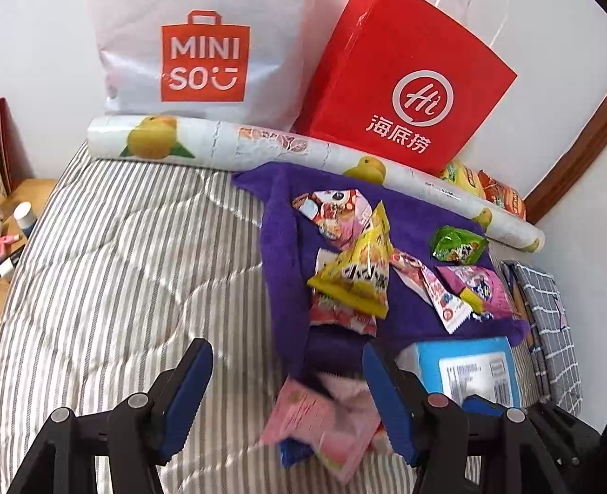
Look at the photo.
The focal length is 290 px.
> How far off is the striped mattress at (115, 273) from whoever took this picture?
roughly 206mm
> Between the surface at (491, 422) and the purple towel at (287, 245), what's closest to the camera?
the surface at (491, 422)
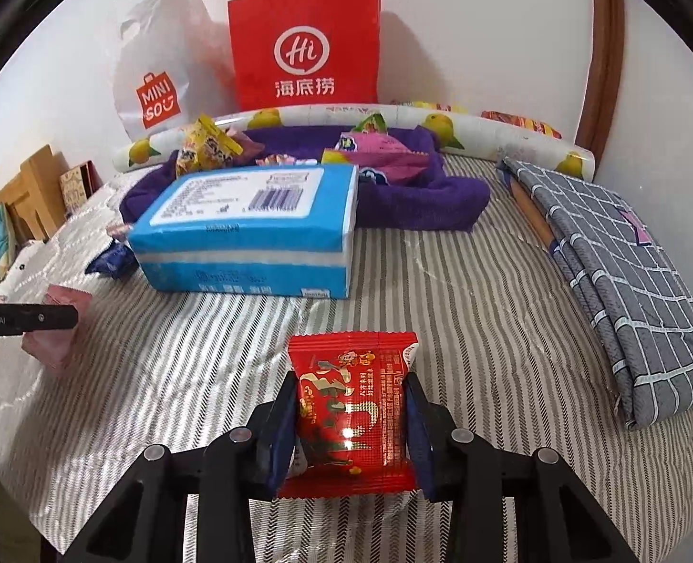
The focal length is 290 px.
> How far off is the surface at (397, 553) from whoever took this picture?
roughly 85mm
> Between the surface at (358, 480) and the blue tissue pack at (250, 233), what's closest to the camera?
the surface at (358, 480)
